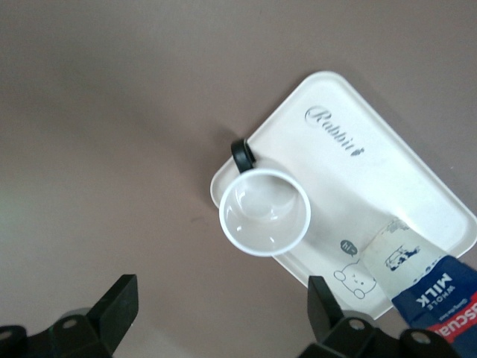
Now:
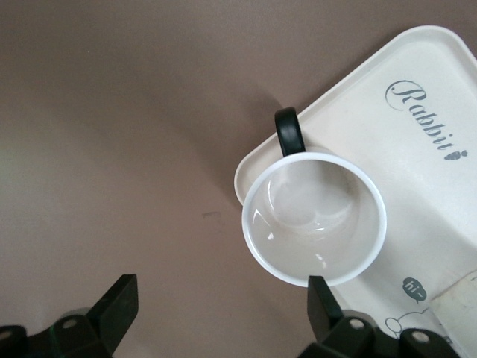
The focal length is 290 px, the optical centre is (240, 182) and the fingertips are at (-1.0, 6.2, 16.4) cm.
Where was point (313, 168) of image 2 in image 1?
[264, 177]
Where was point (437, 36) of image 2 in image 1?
[330, 77]
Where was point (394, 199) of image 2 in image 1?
[324, 187]
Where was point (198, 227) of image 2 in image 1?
[188, 230]
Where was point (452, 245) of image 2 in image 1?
[367, 213]
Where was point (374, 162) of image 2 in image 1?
[306, 164]
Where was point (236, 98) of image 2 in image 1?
[203, 131]
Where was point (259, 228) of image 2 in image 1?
[232, 222]
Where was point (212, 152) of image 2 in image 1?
[190, 172]
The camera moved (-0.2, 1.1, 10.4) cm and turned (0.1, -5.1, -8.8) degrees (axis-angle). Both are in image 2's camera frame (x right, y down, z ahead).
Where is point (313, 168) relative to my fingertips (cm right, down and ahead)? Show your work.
Match in image 1: (264, 177)
Lens distortion: small
Corrected for the turn = (264, 177) rotated by (-0.1, 5.1, 8.8) degrees = (291, 183)
Parallax in x = 291 - 313 = -22 px
Pixels from centre = 291 - 240 = 51 px
Depth = (focal length * move right - pixels from centre * move ahead) / parallax = (290 * (-0.2) - 51 * 10.4) / (-22) = (-58 - 530.4) / (-22) = -588.4 / (-22) = 26.7 cm
Right of the camera = (x - centre x) * depth / focal length = (313 - 240) * 26.7 / 290 = 6.7 cm
Down from the camera = (y - centre y) * depth / focal length = (168 - 182) * 26.7 / 290 = -1.3 cm
Offset = (right, down, depth) - fingertips = (6.7, -1.3, 26.7) - (-1.0, 6.2, 16.4) = (7.7, -7.5, 10.3) cm
If I closed now, would that point be between the fingertips? no
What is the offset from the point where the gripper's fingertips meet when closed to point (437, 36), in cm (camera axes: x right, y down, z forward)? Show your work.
Match in image 1: (330, 77)
Lens distortion: small
Corrected for the turn = (330, 77) rotated by (-0.1, 5.1, 8.8) degrees = (375, 91)
Parallax in x = 375 - 437 = -62 px
Pixels from centre = 375 - 240 = 135 px
Depth = (focal length * move right - pixels from centre * move ahead) / parallax = (290 * (-0.2) - 135 * 10.4) / (-62) = (-58 - 1404) / (-62) = -1462 / (-62) = 23.6 cm
Right of the camera ~ 16.2 cm
Down from the camera ~ -12.0 cm
Offset = (right, down, depth) - fingertips = (16.2, -12.0, 23.6) - (-1.0, 6.2, 16.4) = (17.2, -18.2, 7.2) cm
If I closed now, would that point be between the fingertips? no
